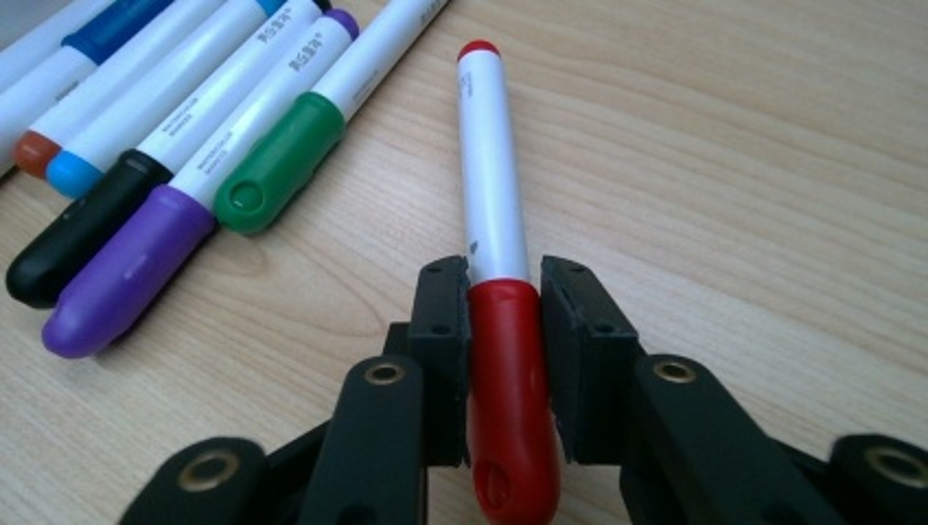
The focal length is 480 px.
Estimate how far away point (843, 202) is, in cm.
14.9
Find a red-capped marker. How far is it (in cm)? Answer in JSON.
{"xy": [511, 423], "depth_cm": 7.9}
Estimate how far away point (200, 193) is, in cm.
13.0
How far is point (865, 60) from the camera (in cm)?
17.9
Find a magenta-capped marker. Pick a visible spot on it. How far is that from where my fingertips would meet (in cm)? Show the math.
Where the fingertips would meet: pixel (500, 290), depth ~ 11.2 cm
Magenta-capped marker: pixel (108, 296), depth ~ 11.5 cm
Ahead = object depth - fingertip depth = 11.5 - 11.2 = 0.3 cm
Right of the fingertips ~ -9.5 cm
Down from the fingertips ~ 0.2 cm
Total distance = sqrt(ahead**2 + right**2 + down**2) = sqrt(0.3**2 + (-9.5)**2 + 0.2**2) = 9.5 cm
